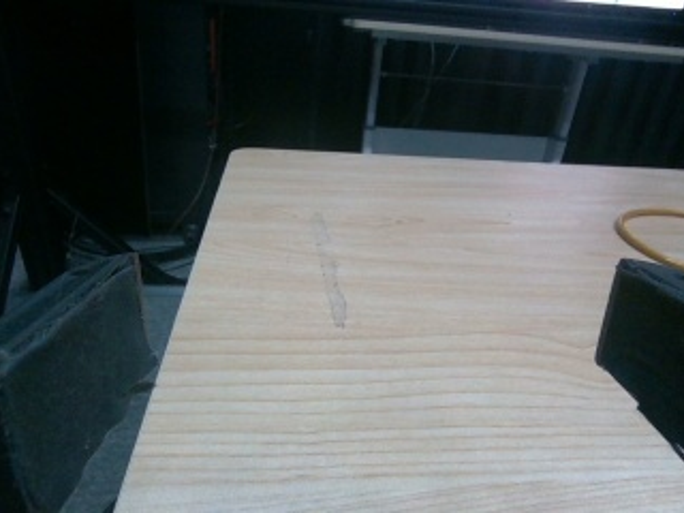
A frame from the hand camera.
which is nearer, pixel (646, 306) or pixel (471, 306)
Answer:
pixel (646, 306)
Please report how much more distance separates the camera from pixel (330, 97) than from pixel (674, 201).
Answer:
1163 mm
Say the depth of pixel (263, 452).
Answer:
162 mm
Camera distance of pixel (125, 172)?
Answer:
1268 mm
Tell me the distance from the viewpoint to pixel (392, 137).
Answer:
1787 mm
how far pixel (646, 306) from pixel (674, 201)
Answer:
492 mm
